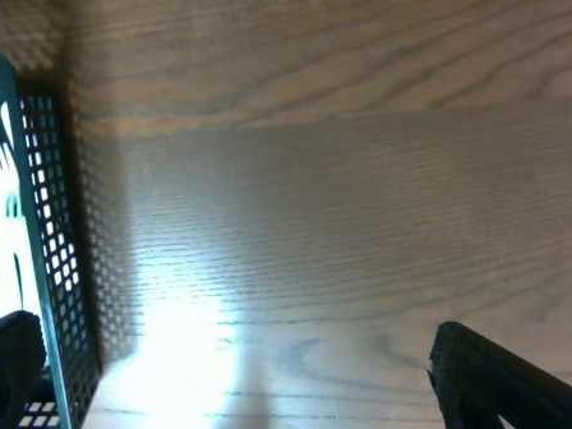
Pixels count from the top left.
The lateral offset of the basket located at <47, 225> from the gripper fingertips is 127 mm to the left.
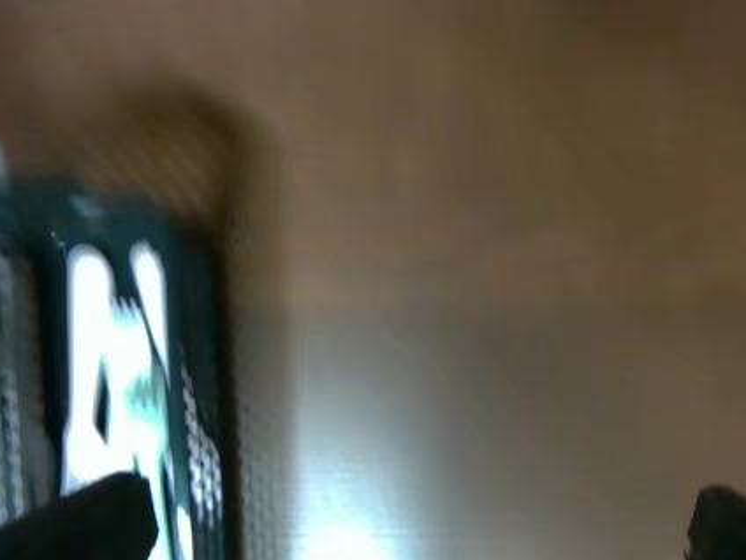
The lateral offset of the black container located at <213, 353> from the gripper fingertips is 118 mm to the left.
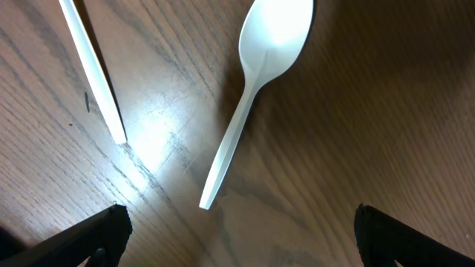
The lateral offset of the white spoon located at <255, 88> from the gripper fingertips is 11 mm to the right.
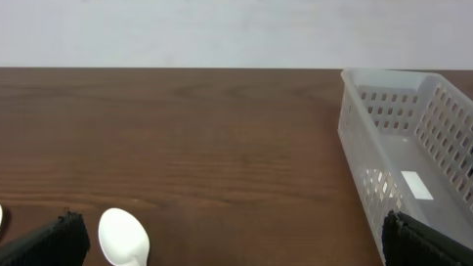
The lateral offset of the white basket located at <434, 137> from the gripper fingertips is 250 mm to the right.
